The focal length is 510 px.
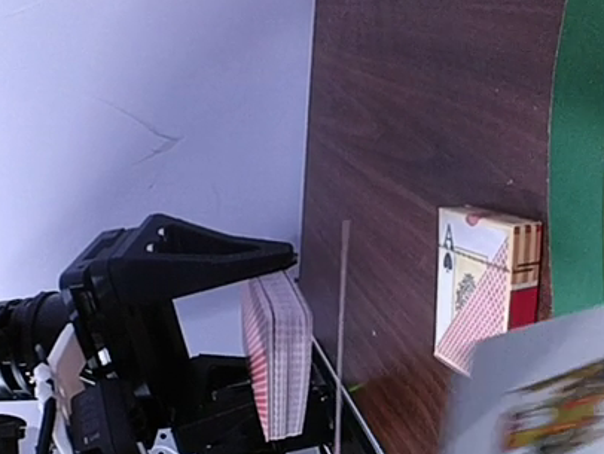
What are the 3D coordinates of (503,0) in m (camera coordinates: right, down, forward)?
(0.105, -0.121, 0.234)

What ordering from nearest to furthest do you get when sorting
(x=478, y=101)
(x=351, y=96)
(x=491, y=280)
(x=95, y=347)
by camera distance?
(x=95, y=347) → (x=491, y=280) → (x=478, y=101) → (x=351, y=96)

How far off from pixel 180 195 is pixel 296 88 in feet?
0.615

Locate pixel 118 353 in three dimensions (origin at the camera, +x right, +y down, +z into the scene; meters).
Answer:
(-0.083, 0.056, 0.211)

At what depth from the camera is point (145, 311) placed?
0.228 m

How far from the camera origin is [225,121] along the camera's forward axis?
0.569 metres

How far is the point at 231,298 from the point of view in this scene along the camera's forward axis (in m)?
0.677

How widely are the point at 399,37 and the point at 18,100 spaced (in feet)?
1.381

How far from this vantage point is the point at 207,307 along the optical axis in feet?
2.209

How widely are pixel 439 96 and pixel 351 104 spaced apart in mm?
140

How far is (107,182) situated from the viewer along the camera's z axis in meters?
0.569

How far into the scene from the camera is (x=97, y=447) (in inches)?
5.71

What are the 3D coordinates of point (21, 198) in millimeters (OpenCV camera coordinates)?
(-341, -37, 549)

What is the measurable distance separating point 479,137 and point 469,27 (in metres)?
0.066

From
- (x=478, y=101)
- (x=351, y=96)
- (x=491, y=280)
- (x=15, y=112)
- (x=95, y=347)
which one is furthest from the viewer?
(x=15, y=112)

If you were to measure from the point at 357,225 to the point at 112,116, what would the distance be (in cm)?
30.7

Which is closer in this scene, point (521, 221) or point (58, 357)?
point (58, 357)

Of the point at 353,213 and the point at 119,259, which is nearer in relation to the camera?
the point at 119,259

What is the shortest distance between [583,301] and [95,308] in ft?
0.710

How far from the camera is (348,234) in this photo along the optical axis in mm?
464

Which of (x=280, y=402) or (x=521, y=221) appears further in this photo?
(x=521, y=221)

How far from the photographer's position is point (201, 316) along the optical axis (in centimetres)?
67.8

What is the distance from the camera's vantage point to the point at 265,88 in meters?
0.560
